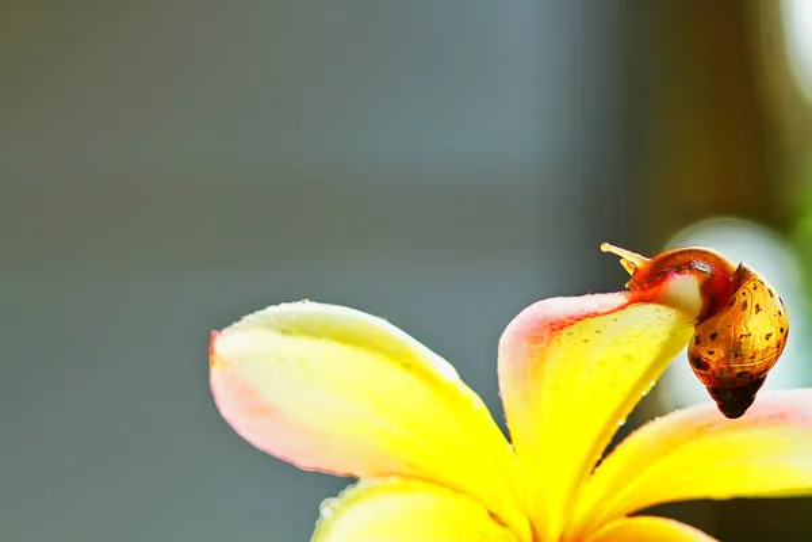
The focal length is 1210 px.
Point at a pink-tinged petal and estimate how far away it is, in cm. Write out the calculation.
Location: (359, 403)
Endpoints: (213, 340), (516, 470)
Size in pixels = sqrt((516 - 213)^2 + (470 - 340)^2) = 330 px
Real size ≈ 3.5 cm
Depth = focal length * real size / size in pixels = 1210 * 3.5 / 330 = 12.8 cm
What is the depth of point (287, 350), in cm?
12.7
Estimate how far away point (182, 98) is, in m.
0.17
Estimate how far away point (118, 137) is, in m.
0.16
